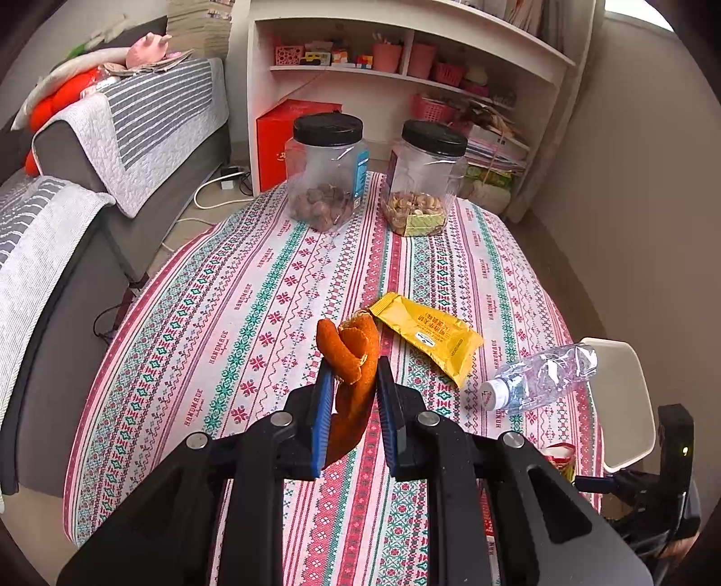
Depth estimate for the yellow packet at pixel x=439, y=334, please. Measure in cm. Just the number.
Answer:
30.7
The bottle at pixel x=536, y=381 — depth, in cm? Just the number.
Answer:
23.8
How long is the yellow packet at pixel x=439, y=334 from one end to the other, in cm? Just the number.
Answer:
13.0
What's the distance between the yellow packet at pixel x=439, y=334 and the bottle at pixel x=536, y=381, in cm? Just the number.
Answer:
12.6
